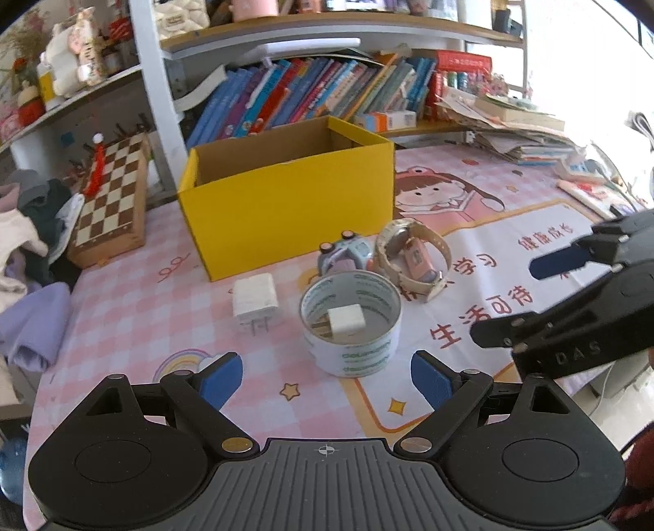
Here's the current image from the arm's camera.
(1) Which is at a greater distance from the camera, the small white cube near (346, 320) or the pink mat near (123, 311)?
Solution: pink mat
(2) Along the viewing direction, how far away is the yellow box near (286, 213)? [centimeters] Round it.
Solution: 32
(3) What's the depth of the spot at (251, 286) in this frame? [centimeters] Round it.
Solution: 29
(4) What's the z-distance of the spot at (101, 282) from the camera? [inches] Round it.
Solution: 15
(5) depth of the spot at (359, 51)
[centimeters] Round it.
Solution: 57
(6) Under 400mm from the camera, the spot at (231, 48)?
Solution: No.
